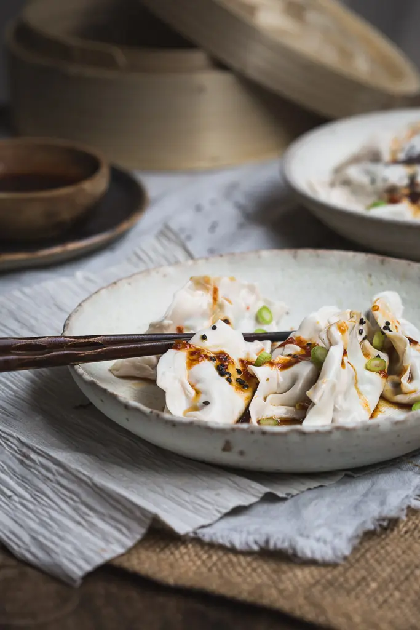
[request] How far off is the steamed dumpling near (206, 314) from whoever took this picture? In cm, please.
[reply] ~58.9 cm.
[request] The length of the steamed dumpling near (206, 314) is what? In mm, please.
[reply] ~85 mm.
